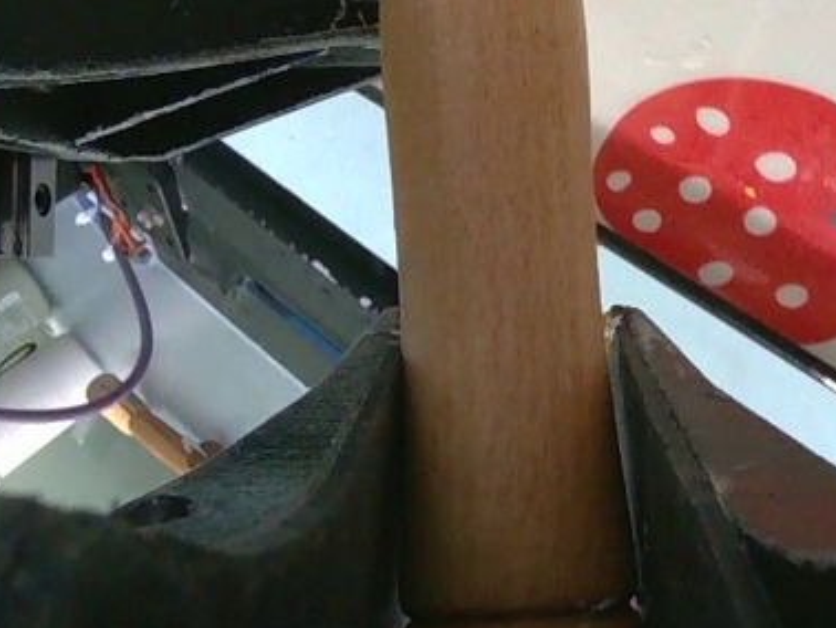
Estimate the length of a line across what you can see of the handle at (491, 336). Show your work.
Actual size ≈ 2.5 cm
Edge pixels: (400, 339), (602, 333)
Size in pixels = √((602 - 400)² + (339 - 333)²) = 202 px
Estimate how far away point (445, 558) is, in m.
0.105
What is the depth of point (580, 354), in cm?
11.4
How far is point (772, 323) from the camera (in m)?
0.212
